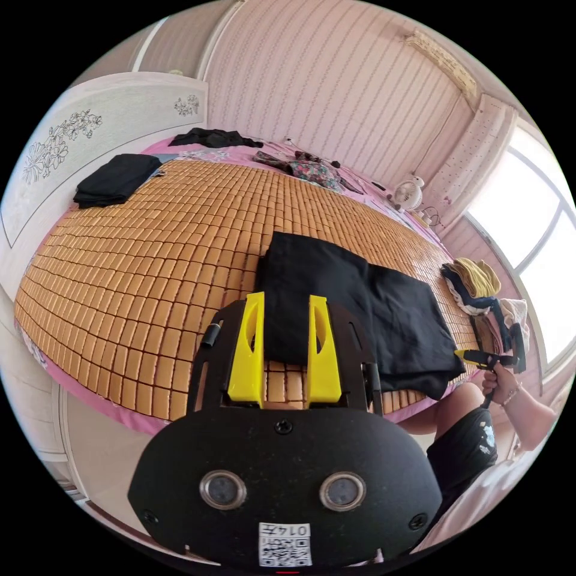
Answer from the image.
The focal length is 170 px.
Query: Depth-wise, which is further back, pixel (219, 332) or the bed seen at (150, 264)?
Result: My answer is the bed seen at (150, 264).
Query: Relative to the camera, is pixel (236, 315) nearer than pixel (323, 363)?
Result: No.
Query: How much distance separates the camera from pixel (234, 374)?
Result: It's roughly 2.7 inches from the lens.
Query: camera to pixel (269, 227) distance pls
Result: It's roughly 14.8 inches from the lens.
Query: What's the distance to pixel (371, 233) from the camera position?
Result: About 22.1 inches from the camera.
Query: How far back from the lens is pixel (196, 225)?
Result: About 12.3 inches.
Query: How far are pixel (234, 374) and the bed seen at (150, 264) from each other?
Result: 11.3 inches or so.
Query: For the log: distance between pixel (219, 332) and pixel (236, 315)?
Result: The distance is about 0.6 inches.
